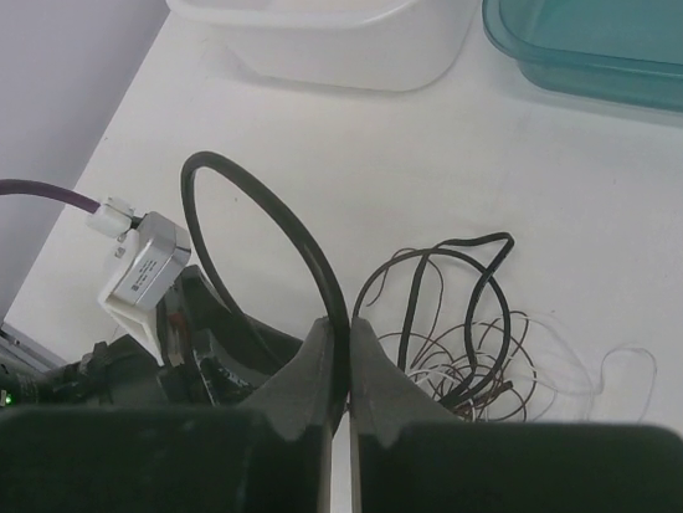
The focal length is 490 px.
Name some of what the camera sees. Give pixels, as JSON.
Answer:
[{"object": "thick black cable", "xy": [267, 199]}]

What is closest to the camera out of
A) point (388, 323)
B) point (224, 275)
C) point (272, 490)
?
point (272, 490)

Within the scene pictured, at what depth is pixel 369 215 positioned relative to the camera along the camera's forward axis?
530mm

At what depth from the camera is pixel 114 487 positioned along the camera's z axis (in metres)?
0.030

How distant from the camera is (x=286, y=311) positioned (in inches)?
20.71

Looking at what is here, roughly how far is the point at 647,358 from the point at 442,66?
1.159 feet

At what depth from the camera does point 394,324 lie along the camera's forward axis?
0.478 metres

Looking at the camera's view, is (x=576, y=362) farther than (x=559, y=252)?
No

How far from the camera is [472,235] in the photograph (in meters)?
0.481

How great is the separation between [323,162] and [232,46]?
175mm

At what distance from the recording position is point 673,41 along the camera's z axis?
478 mm

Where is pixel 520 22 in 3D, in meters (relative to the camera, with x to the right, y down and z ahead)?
(0.189, -0.246, 0.515)

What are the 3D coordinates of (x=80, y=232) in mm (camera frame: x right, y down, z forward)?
(-372, -33, 689)

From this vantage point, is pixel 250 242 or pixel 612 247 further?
pixel 250 242

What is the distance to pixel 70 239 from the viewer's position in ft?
2.273

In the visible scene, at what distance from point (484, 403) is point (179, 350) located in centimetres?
27.8

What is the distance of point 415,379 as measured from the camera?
0.452 m

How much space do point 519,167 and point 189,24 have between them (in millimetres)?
561
